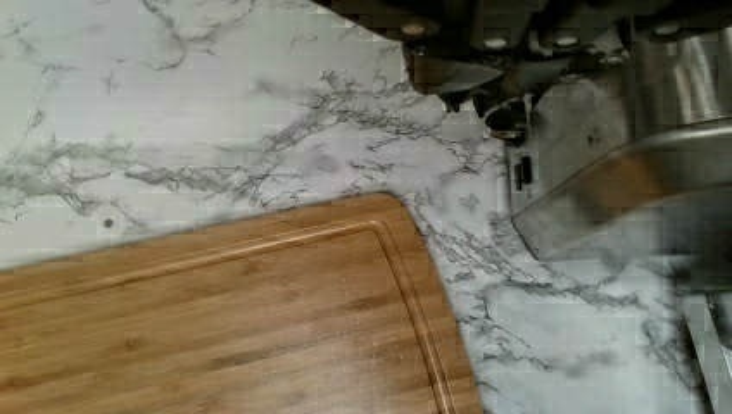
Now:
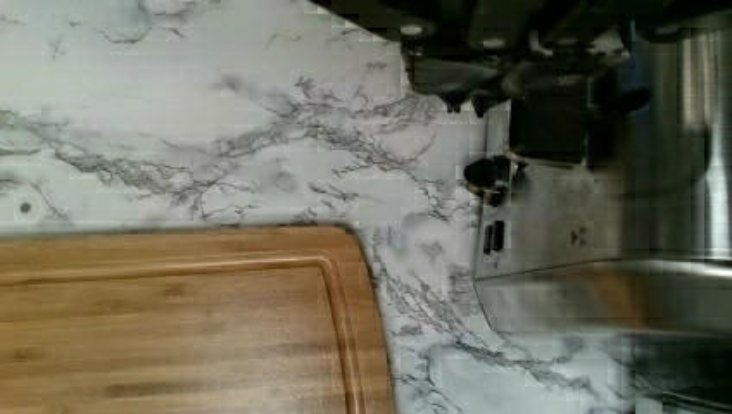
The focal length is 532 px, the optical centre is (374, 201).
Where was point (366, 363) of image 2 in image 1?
[430, 307]
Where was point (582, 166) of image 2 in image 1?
[585, 79]
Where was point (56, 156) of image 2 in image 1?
[126, 174]
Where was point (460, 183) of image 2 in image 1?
[483, 136]
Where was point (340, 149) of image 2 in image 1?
[371, 127]
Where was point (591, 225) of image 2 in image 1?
[602, 123]
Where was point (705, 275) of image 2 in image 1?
[702, 136]
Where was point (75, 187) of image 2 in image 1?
[148, 198]
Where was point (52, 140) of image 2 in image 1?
[121, 162]
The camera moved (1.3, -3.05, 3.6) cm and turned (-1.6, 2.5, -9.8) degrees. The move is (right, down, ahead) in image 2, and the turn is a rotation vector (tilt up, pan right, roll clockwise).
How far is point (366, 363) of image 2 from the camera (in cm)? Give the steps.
Match in image 1: (430, 307)
Lens distortion: small
With the camera's turn undone = (430, 307) rotated by (1.6, -2.5, 9.8) degrees = (389, 297)
Parallax in y = 297 - 363 = -66 px
Pixels from centre = 297 - 201 = 96 px
Depth = (focal length · move down - pixels from centre · move ahead) / parallax = (532 · (-3.05) - 96 · 3.6) / (-66) = (-1622.6 - 345.6) / (-66) = -1968.2 / (-66) = 29.8 cm
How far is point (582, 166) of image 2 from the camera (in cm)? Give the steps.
Match in image 1: (585, 79)
Lens distortion: small
With the camera's turn undone = (585, 79) rotated by (1.6, -2.5, 9.8) degrees = (578, 101)
Parallax in y = 101 - 166 = -65 px
Pixels from centre = 101 - 201 = -100 px
Depth = (focal length · move down - pixels from centre · move ahead) / parallax = (532 · (-3.05) - (-100) · 3.6) / (-65) = (-1622.6 - (-360)) / (-65) = -1262.6 / (-65) = 19.4 cm
